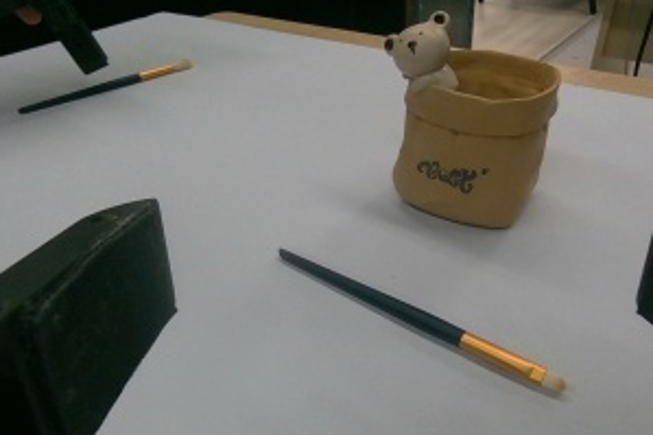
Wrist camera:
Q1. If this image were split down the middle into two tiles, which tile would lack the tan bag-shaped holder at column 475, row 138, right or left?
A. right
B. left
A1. B

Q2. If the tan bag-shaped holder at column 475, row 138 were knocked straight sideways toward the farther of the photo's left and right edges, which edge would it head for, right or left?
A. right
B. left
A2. B

